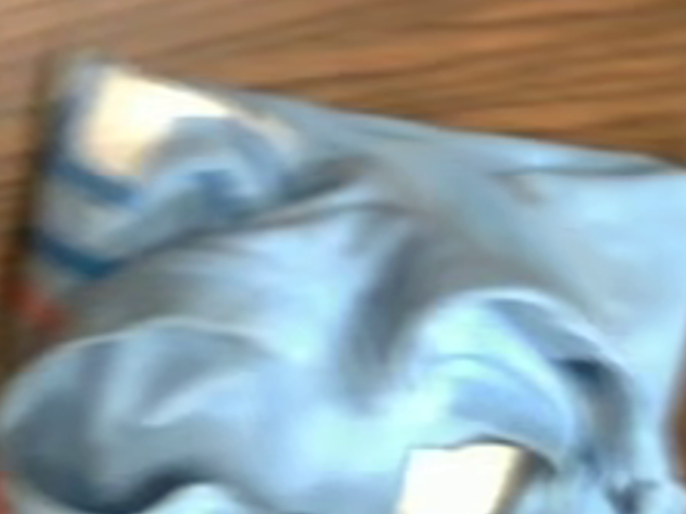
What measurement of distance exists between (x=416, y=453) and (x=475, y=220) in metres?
0.070

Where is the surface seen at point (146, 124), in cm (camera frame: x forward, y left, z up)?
(25.1, 5.0, 3.3)

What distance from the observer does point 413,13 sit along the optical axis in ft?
1.052

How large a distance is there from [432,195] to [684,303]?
0.334ft

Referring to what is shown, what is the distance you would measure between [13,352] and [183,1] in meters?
0.113

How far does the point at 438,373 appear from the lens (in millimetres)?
289

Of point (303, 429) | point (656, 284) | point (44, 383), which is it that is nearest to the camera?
point (44, 383)

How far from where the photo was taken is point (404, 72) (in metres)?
0.324

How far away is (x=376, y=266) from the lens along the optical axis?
0.908 ft

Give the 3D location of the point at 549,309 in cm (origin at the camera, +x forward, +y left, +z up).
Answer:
(28.5, -5.4, -1.5)

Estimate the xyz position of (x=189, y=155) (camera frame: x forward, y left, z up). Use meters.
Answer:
(0.253, 0.039, 0.026)

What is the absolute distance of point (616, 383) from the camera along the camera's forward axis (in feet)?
1.014

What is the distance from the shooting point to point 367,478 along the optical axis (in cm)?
29.4

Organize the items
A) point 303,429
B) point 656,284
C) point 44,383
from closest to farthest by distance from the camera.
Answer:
1. point 44,383
2. point 303,429
3. point 656,284

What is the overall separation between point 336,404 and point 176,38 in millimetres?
115

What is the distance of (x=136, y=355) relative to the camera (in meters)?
0.257

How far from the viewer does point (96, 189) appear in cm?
25.2

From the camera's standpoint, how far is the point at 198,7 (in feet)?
0.964

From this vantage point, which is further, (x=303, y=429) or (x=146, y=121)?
(x=303, y=429)

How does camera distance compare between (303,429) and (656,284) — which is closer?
(303,429)

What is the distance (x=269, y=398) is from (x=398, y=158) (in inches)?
3.26

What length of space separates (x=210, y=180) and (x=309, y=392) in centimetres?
6.5
